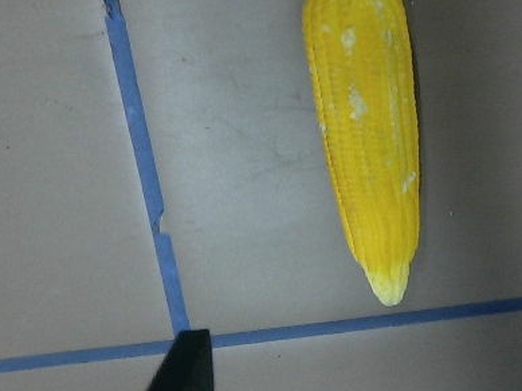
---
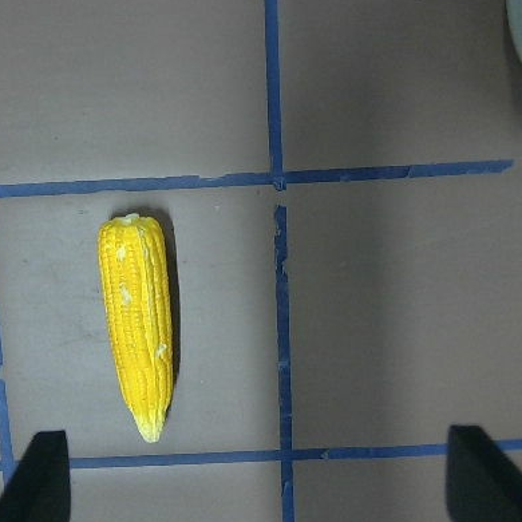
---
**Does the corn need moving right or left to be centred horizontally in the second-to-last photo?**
left

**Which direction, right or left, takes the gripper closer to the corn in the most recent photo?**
left

